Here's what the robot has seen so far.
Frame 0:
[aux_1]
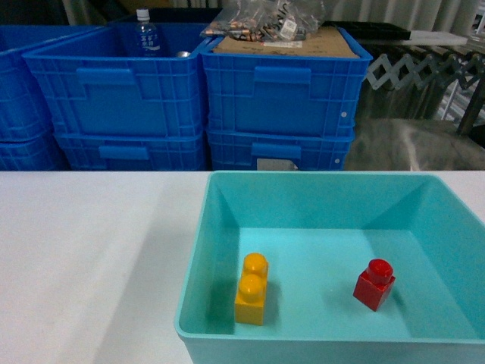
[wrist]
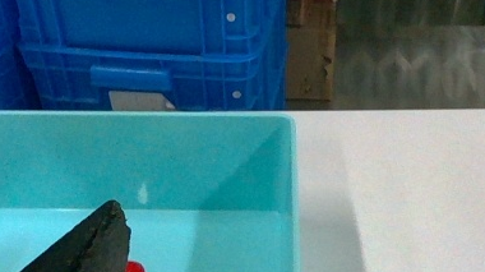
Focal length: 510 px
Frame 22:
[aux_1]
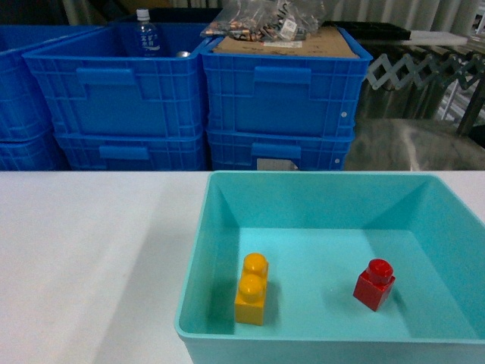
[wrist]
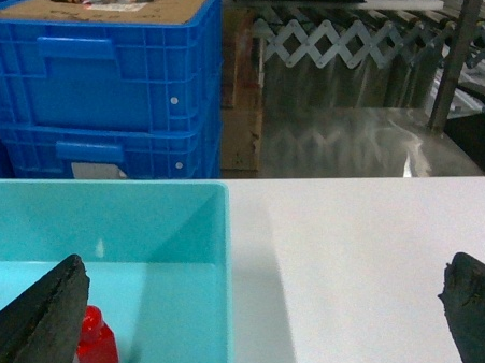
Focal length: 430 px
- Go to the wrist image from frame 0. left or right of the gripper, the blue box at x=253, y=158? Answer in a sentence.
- To line up with the blue box at x=253, y=158, the gripper must shift left.
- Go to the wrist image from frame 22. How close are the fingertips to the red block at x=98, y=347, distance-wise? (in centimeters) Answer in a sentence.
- The distance from the fingertips to the red block at x=98, y=347 is 28.2 centimetres.
